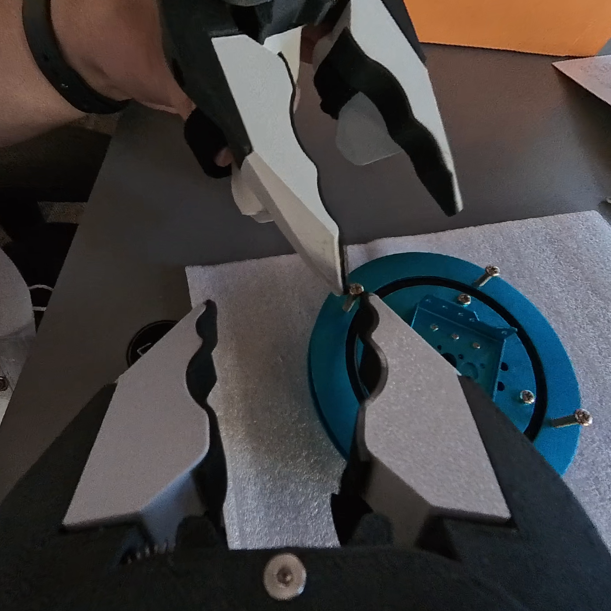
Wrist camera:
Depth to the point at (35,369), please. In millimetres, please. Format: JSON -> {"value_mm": 162}
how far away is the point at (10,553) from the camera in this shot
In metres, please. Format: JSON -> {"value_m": 0.051}
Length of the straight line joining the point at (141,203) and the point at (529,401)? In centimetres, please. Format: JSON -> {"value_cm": 23.2}
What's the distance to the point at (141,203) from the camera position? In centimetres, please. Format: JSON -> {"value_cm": 21.9}
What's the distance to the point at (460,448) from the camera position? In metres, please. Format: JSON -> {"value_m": 0.073}
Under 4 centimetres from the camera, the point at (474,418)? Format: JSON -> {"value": false}
